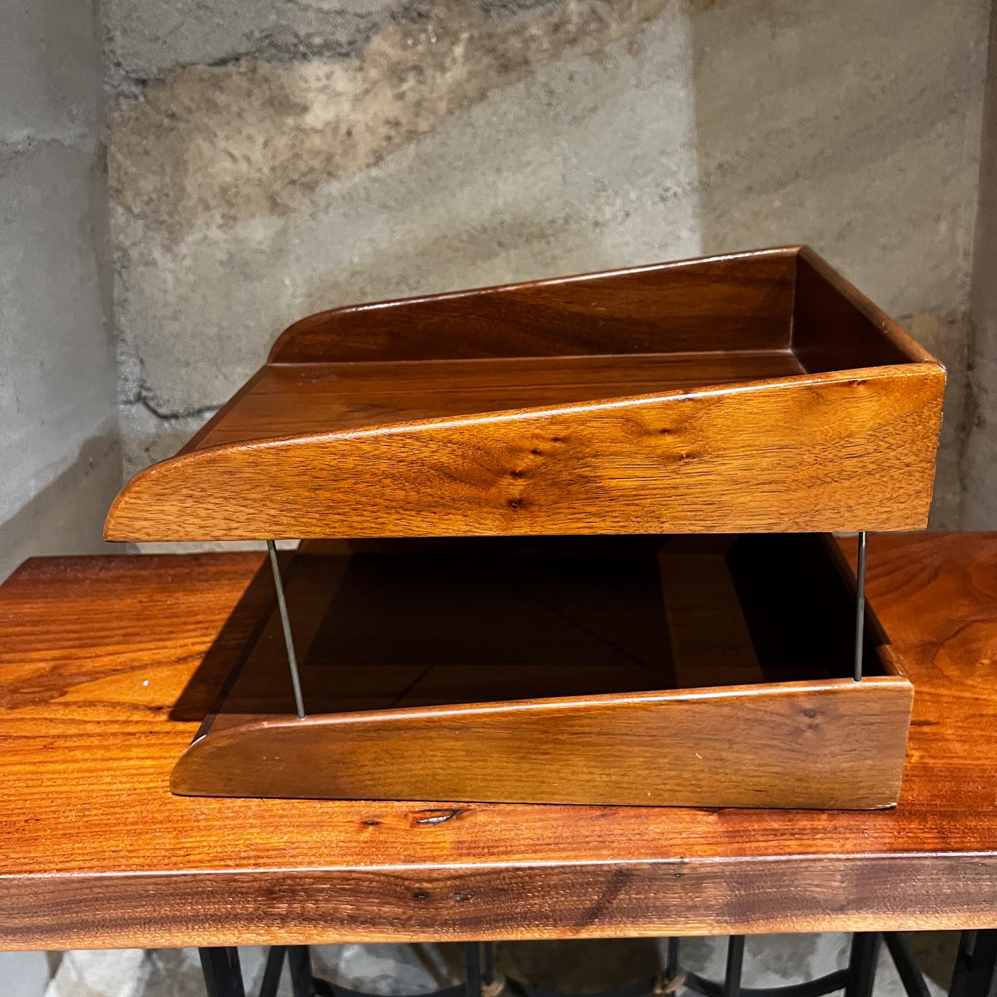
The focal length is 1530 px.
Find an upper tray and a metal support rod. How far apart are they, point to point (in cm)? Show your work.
Upper tray: at (571, 414), depth: about 59.0 cm
Metal support rod: at (286, 628), depth: about 64.0 cm
Offset in the image plane: about 14.6 cm
Depth offset = 64.0 - 59.0 = 5.0 cm
Total distance = sqrt(offset in the image plane^2 + depth offset^2) = sqrt(14.6^2 + 5.0^2) = 15.4 cm
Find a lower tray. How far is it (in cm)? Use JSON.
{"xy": [566, 679], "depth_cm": 69.1}
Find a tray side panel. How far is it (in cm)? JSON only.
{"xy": [572, 467], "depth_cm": 59.7}
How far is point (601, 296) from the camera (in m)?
0.830
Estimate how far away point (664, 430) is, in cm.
59.1
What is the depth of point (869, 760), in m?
0.628
